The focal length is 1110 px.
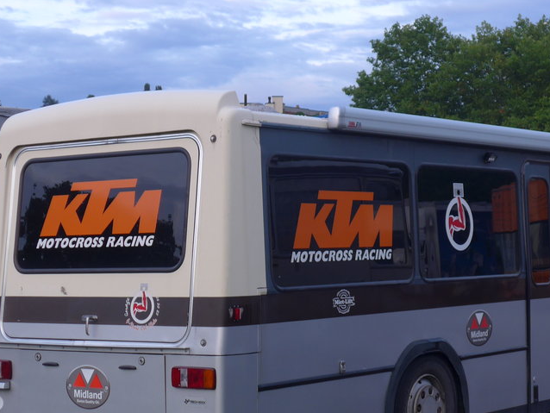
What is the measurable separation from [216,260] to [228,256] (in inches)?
3.0

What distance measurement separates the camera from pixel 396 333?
8119 millimetres

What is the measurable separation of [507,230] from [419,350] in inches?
68.6

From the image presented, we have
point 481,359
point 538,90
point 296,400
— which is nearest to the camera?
point 296,400

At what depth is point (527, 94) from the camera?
149 ft

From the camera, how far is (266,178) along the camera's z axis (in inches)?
286

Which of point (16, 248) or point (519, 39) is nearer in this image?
point (16, 248)

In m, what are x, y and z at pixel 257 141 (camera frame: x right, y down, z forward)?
(-0.11, -0.42, 7.21)

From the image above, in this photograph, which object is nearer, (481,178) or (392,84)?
(481,178)

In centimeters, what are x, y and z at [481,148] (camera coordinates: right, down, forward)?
(173, -48, 921)

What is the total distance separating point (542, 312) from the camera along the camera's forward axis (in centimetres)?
974

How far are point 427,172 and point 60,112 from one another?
2.80 meters

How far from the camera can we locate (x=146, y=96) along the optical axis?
7652 millimetres

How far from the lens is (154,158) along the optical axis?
7.48 metres

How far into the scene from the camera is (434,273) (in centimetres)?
858

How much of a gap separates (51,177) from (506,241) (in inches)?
152

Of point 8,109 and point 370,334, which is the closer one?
point 370,334

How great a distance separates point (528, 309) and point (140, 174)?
3.87 meters

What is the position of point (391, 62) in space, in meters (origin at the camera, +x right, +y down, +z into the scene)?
(5.14, -6.34, 48.51)

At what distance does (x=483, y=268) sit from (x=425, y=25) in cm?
4048

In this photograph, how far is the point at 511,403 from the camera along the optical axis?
368 inches

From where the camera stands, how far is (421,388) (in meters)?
8.39

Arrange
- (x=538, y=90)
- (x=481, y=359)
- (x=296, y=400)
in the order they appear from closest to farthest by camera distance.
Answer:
(x=296, y=400) → (x=481, y=359) → (x=538, y=90)
